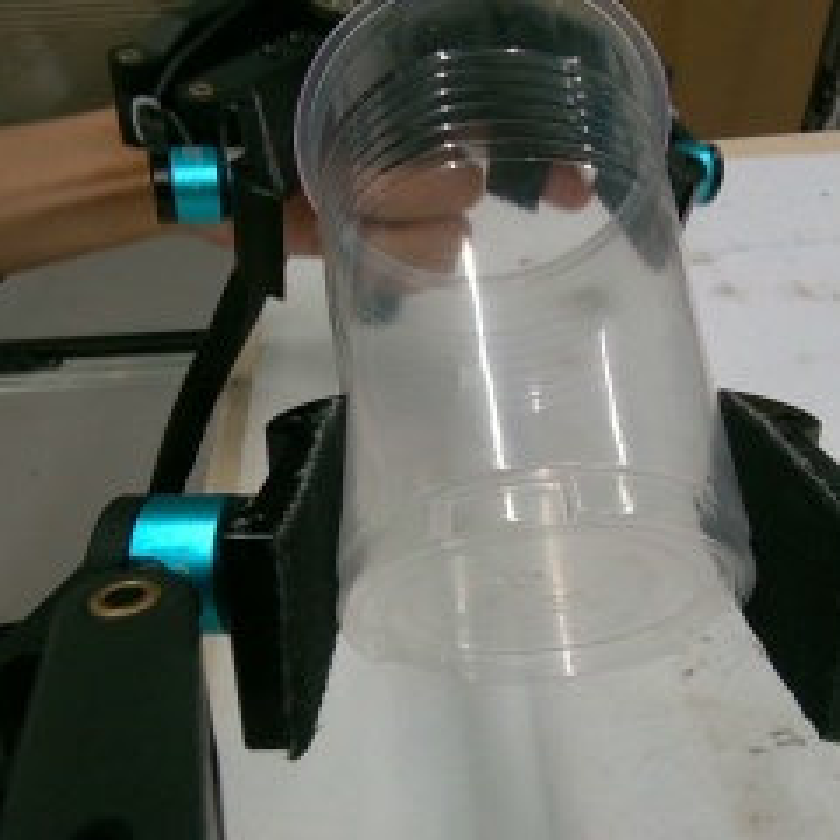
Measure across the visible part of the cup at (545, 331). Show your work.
Real size ≈ 4.5 cm
Endpoints: (336, 351), (692, 317)
Apparent size = √((692 - 336)² + (351 - 317)²) = 358 px
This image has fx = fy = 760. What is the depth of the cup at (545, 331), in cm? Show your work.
Distance from the camera = focal length × real size / apparent size = 760 × 4.5 / 358 = 9.6 cm
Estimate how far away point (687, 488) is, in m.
0.082
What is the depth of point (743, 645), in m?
0.233
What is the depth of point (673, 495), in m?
0.081
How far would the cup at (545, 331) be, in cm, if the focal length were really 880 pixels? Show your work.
Distance from the camera = focal length × real size / apparent size = 880 × 4.5 / 358 = 11.1 cm
